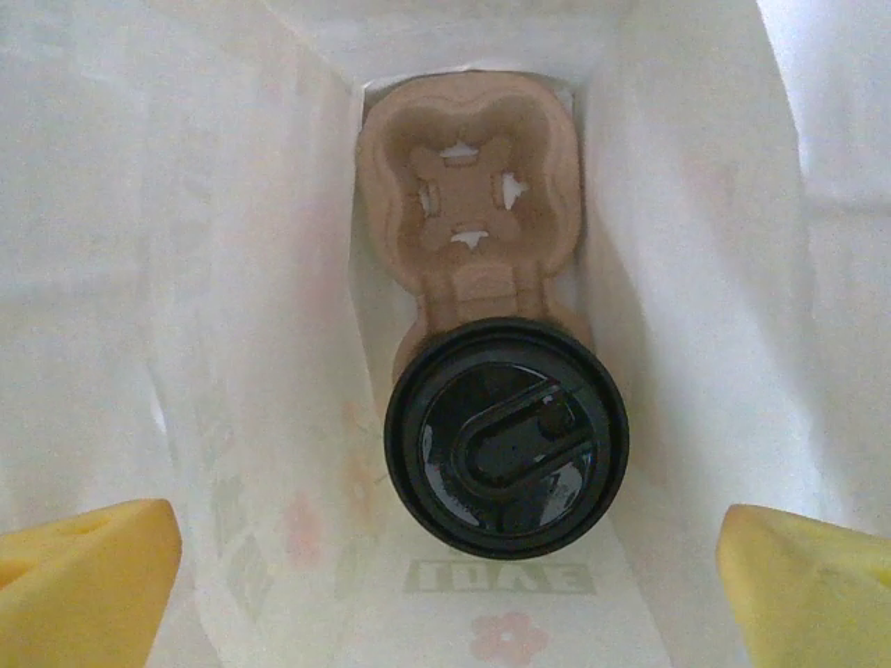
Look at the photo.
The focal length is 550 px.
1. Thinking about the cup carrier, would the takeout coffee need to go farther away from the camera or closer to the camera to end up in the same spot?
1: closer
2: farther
2: farther
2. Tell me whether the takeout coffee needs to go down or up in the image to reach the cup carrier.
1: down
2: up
2: up
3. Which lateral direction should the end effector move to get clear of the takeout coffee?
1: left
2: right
1: left
